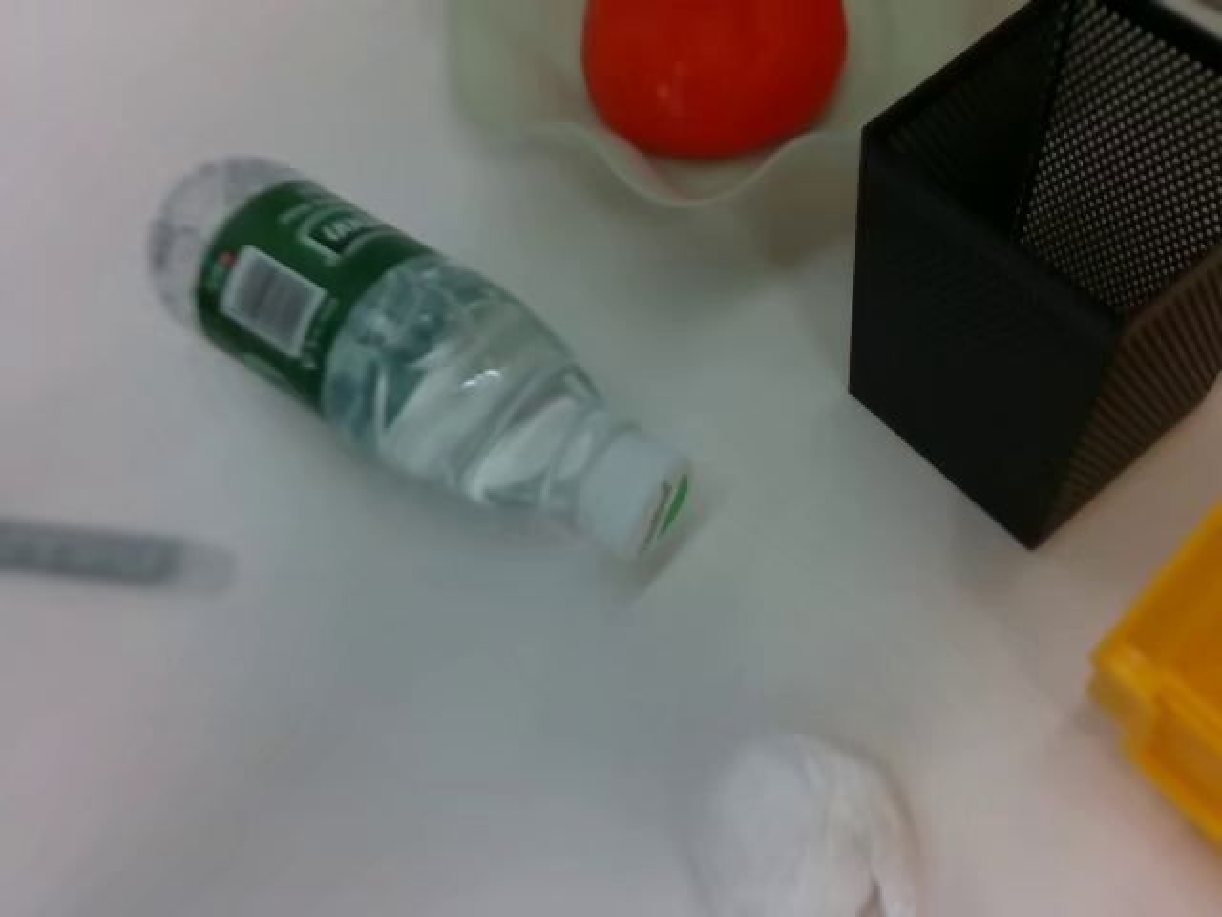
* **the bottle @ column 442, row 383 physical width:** 5.9 cm
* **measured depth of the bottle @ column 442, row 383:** 30.8 cm
